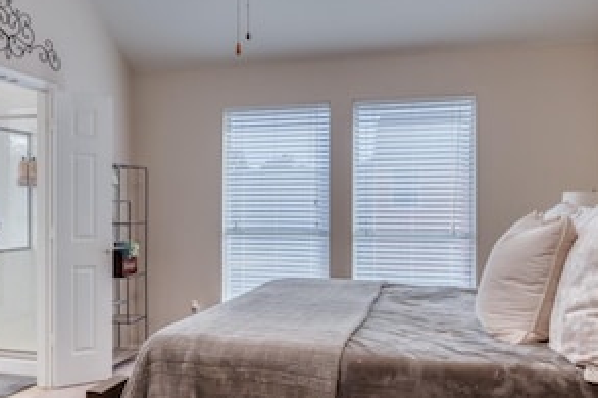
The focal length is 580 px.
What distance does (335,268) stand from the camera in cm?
476

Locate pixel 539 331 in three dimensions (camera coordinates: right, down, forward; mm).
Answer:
(786, 440, 1982)

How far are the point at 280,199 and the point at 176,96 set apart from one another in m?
1.29

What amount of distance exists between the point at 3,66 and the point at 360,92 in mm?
2648

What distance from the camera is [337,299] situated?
2.78m

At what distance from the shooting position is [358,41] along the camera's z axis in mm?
4584

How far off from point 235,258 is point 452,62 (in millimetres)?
2352

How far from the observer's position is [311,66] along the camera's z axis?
189 inches

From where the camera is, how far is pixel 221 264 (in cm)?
494

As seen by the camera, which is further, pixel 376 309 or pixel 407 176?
pixel 407 176

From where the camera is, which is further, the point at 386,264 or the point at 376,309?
the point at 386,264

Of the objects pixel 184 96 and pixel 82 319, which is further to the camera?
pixel 184 96

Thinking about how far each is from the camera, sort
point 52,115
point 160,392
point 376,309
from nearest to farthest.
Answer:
point 160,392 → point 376,309 → point 52,115

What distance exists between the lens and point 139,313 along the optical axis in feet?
16.4

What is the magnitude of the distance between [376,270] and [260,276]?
0.98 metres

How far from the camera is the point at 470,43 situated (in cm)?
451

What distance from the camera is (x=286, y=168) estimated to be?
4.89 m

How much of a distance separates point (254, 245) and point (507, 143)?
215cm

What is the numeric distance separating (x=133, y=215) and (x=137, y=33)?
155 centimetres

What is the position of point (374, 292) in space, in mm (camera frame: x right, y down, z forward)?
(376, 485, 3014)

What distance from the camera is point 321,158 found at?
15.8ft

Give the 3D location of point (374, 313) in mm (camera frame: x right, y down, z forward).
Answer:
(312, 490, 2498)

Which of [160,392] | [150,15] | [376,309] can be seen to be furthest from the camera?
[150,15]
